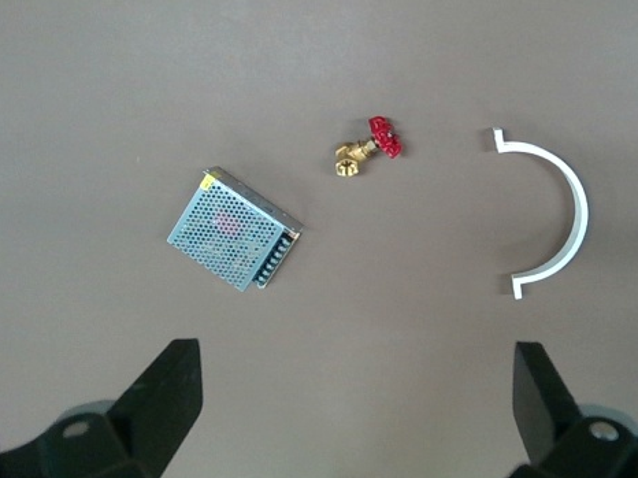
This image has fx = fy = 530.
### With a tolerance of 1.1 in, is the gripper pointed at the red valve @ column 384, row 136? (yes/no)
no

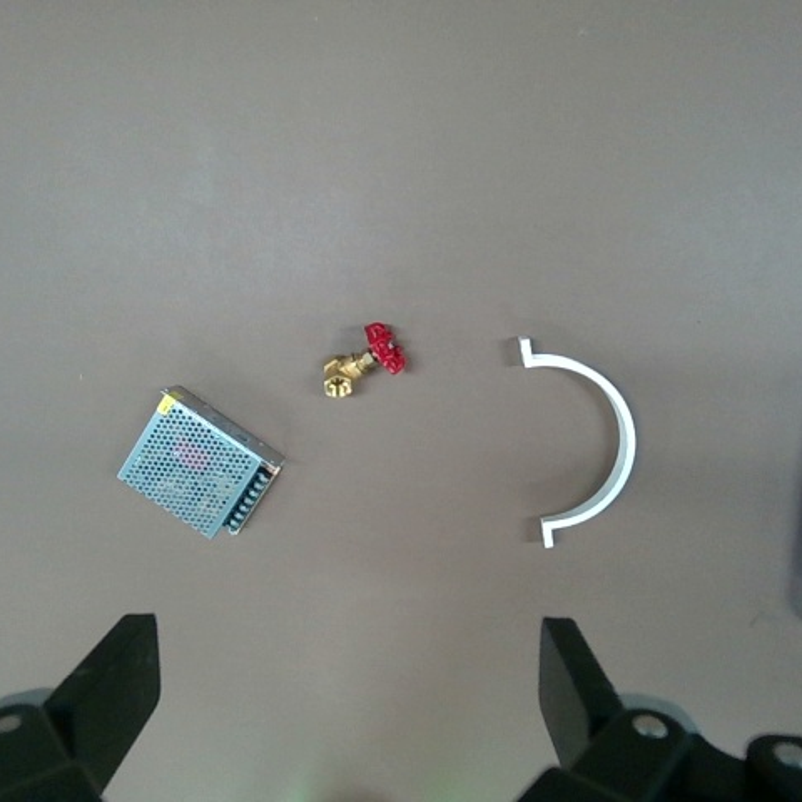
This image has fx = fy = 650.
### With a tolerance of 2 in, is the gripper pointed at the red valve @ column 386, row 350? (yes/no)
no

